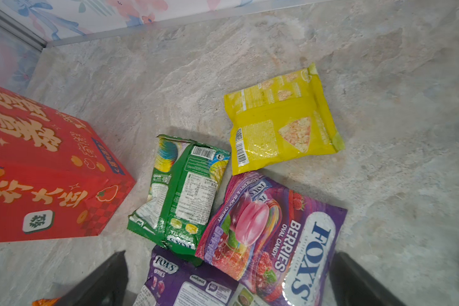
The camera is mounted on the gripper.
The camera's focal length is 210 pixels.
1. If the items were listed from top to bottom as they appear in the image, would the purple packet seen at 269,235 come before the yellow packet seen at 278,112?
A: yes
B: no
B
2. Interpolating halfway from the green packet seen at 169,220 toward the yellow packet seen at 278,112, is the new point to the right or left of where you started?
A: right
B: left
A
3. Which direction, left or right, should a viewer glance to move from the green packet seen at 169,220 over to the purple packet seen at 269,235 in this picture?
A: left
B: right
B
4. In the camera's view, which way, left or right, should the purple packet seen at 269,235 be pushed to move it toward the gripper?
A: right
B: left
B
